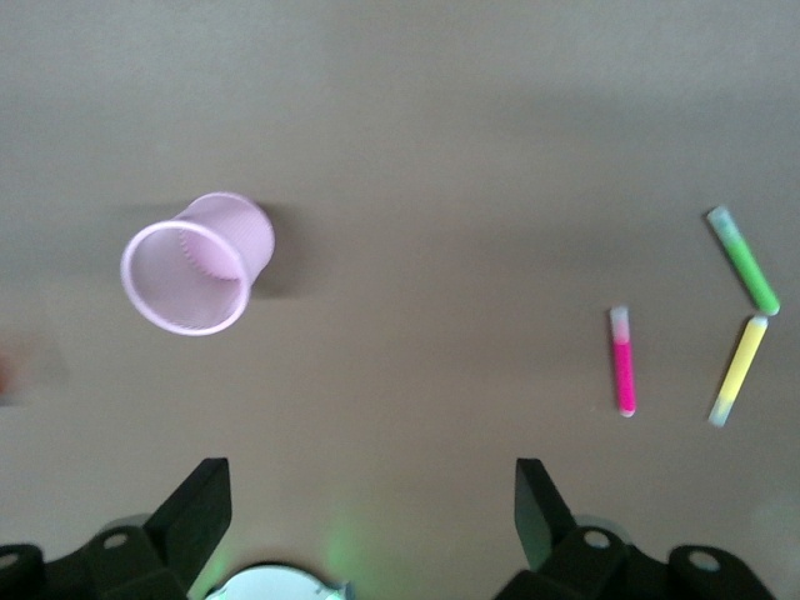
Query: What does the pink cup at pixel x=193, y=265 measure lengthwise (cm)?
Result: 12
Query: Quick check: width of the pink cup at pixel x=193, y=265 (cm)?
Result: 9
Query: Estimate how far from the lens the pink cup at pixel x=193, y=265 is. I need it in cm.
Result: 44
